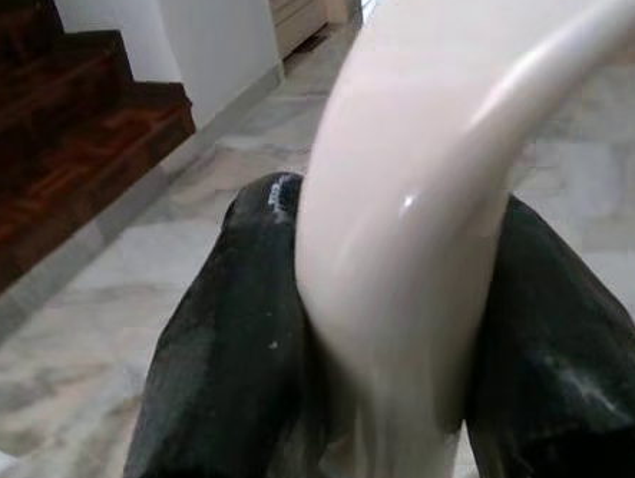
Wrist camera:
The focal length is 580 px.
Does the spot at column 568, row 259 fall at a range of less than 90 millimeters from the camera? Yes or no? yes
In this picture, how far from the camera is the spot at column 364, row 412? Roughly 67 millimeters.
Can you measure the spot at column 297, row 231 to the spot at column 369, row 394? Approximately 20 millimeters.
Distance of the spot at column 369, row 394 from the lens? Somewhere near 66 millimeters.
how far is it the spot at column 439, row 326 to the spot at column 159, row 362 Just about 30 millimeters.
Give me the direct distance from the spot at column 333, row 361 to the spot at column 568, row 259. It comes to 33 millimeters.
